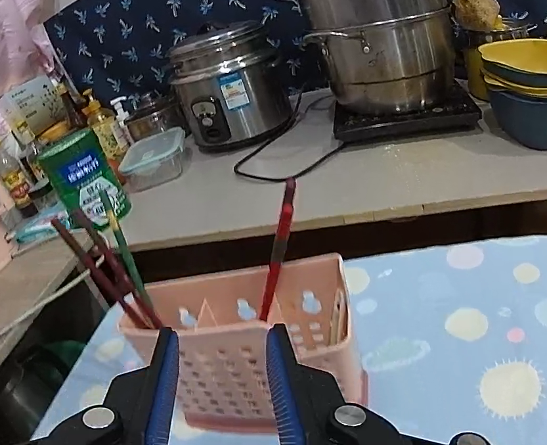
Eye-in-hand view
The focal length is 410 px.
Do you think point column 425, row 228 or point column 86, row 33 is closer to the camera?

Point column 425, row 228

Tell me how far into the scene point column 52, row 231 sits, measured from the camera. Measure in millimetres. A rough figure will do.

Approx. 750 millimetres

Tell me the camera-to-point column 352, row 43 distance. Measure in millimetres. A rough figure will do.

Approx. 638 millimetres

